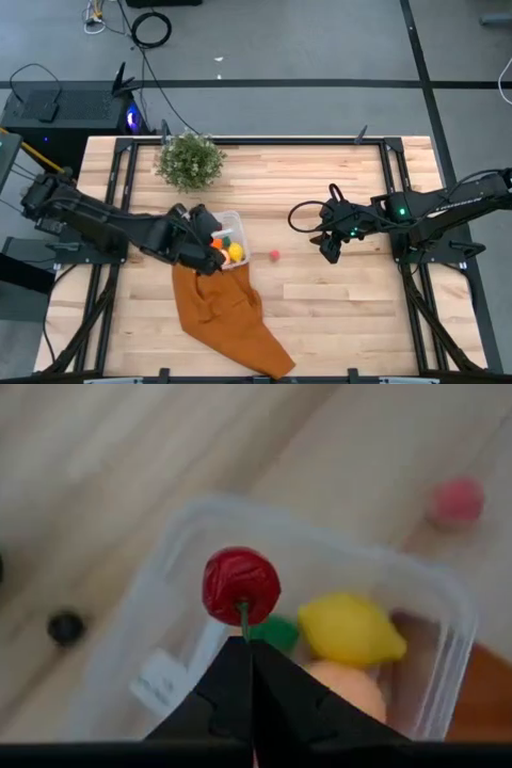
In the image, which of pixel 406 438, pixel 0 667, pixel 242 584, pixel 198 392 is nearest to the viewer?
pixel 242 584

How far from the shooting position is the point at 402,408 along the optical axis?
32.9 centimetres

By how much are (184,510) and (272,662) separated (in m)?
0.243

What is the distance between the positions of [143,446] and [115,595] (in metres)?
0.125

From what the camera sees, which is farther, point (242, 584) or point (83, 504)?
point (83, 504)

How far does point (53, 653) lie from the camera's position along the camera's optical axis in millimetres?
288

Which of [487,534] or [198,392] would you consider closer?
[487,534]

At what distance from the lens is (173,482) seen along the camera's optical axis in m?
0.323

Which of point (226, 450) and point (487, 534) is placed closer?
point (487, 534)

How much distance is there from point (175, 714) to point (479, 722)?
0.773ft

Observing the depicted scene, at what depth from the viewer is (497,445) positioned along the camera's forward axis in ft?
1.033

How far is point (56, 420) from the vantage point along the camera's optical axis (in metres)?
0.350

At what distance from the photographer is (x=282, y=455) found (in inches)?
12.73

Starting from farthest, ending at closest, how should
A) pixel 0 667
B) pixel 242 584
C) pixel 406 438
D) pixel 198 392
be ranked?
pixel 198 392 > pixel 406 438 > pixel 0 667 > pixel 242 584

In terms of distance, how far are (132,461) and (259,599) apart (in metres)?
0.249

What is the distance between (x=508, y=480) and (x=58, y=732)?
1.161 ft

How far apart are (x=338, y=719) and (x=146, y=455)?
12.13 inches

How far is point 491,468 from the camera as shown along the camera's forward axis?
12.21 inches

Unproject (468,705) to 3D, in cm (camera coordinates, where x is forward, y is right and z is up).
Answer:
(24.7, 11.9, -7.3)

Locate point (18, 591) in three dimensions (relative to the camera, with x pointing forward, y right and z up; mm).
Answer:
(304, -183, -12)

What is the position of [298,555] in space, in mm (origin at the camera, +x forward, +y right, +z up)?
(299, 29, 14)

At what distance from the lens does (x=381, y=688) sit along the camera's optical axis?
0.254 m

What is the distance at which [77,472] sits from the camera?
33.2 centimetres
